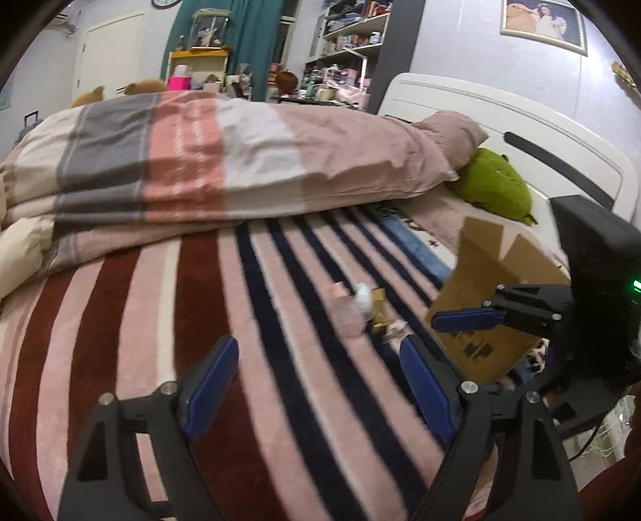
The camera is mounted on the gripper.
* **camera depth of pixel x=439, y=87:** 86.6cm
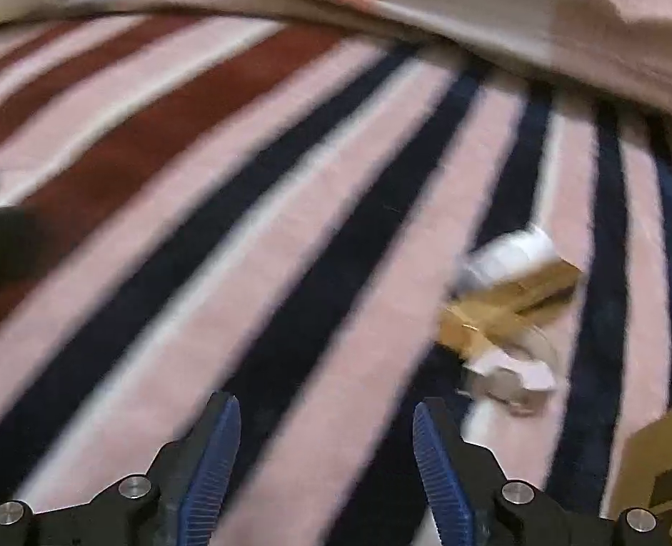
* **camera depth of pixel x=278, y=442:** 15.3cm
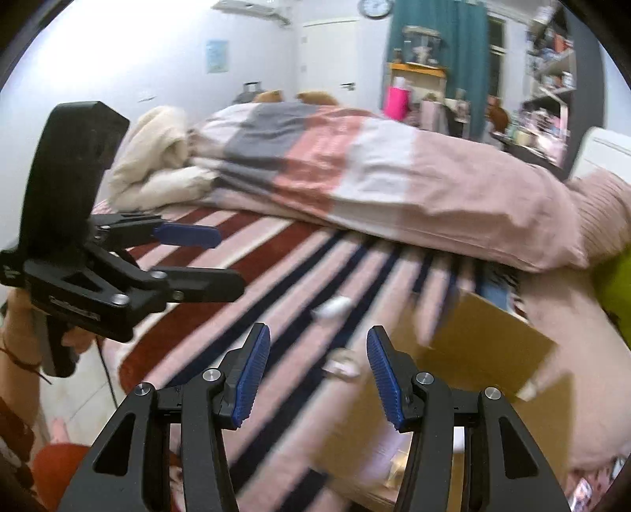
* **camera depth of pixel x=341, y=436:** 22.9cm
